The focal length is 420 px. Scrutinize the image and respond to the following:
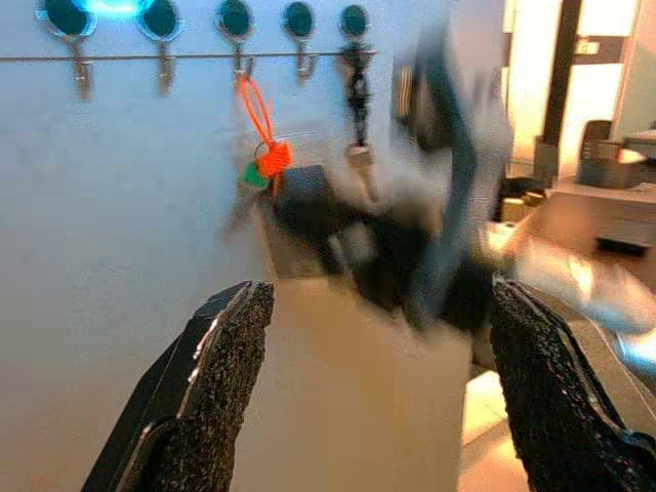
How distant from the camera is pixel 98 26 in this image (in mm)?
200

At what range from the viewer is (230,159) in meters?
0.251

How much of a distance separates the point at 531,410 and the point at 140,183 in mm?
219

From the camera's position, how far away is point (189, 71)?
8.87 inches

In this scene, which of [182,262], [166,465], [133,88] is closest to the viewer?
[166,465]

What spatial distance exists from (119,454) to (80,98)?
198 mm

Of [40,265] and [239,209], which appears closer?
[40,265]

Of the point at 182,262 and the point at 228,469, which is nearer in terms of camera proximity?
the point at 228,469

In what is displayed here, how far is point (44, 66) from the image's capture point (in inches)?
7.58

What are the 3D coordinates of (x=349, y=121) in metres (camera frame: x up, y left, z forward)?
(0.085, -0.012, 0.285)

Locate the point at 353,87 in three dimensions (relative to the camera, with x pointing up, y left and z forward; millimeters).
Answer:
(106, -14, 279)

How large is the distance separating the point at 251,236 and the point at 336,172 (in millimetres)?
73

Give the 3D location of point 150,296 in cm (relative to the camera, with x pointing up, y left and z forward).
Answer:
(-3.1, 11.1, 25.4)

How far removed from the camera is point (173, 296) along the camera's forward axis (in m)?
0.261

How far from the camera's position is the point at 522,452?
0.288ft

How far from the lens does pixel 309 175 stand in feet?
0.887

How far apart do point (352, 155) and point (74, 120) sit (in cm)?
16.7

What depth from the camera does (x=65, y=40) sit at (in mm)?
194

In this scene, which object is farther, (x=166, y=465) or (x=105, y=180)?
(x=105, y=180)

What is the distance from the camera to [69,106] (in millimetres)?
203

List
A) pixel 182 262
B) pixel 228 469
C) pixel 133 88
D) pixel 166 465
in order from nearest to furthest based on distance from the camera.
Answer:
pixel 166 465 < pixel 228 469 < pixel 133 88 < pixel 182 262
